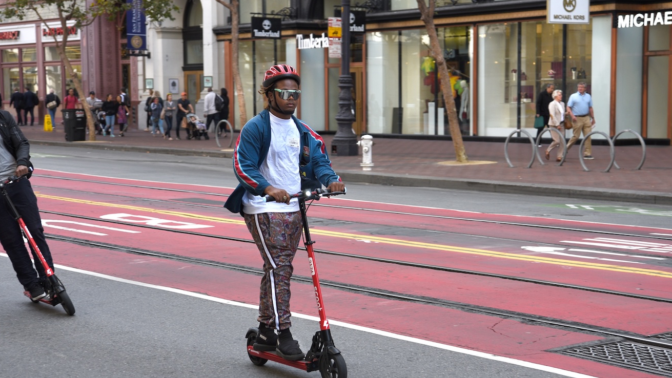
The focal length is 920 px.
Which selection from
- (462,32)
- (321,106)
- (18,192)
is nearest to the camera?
(18,192)

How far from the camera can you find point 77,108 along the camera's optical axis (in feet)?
107

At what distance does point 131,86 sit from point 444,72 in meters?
24.8

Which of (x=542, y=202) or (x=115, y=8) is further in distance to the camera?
(x=115, y=8)

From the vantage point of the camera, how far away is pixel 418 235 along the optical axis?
11.1 m

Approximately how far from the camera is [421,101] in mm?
30890

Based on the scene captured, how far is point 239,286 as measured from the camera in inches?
318

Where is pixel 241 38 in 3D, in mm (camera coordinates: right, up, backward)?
(-3689, 5883, -35999)

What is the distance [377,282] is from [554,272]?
171 centimetres

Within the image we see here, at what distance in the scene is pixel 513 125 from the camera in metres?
28.1

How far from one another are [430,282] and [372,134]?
24.4 metres

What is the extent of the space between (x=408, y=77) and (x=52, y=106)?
1734 centimetres

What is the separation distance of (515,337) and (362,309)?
4.46ft

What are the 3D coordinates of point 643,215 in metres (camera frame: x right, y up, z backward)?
(4.36, -0.38, -13.02)

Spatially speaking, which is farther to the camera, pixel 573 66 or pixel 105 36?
pixel 105 36

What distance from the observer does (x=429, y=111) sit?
3065 cm

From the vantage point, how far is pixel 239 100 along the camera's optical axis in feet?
90.2

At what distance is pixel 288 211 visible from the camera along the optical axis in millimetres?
5340

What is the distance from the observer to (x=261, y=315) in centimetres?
554

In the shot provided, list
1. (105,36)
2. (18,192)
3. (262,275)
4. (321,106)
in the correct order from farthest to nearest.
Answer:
(105,36) > (321,106) > (262,275) > (18,192)

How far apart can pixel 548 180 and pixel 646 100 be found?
32.4 ft

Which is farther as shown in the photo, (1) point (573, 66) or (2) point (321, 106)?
(2) point (321, 106)

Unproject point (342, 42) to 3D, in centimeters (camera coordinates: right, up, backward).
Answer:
(17, 372, -2339)
